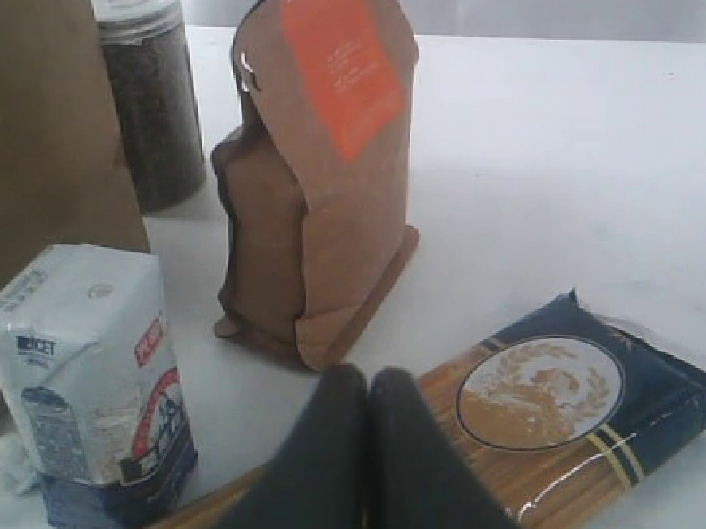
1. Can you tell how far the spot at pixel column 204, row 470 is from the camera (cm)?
Estimated at 33.1 centimetres.
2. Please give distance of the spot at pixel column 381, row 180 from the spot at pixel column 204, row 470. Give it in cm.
They're about 14.9 centimetres apart.
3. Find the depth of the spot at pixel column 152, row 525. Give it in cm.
About 29.8 centimetres from the camera.
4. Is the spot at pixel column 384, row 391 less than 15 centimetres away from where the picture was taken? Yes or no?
Yes.
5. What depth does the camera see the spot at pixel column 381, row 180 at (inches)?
It's 14.5 inches away.
